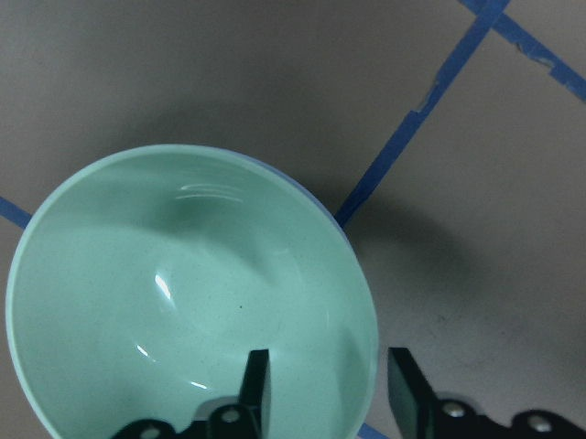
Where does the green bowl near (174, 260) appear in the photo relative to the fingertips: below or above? In the photo, the green bowl near (174, 260) is above the fingertips.
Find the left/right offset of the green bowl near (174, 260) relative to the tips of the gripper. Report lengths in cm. From here, 8.1cm to the left.
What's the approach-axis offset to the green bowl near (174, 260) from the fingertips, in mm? 80mm forward.
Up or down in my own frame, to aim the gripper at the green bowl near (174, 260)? Shift up.
